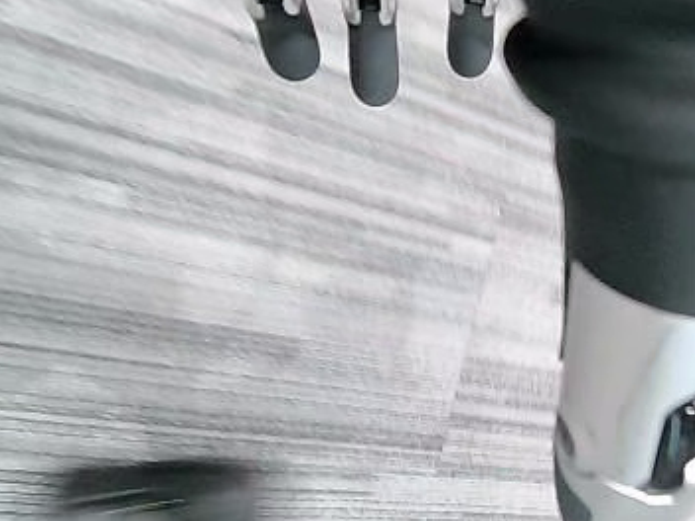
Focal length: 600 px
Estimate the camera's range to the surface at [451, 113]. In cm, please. 58.7 cm.
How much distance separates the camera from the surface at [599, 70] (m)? 0.057 m.
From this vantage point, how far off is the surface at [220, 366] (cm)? 55.3 cm.
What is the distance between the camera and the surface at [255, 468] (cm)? 56.8 cm.
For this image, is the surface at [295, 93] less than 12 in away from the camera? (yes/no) No.
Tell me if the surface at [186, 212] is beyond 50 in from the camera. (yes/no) No.
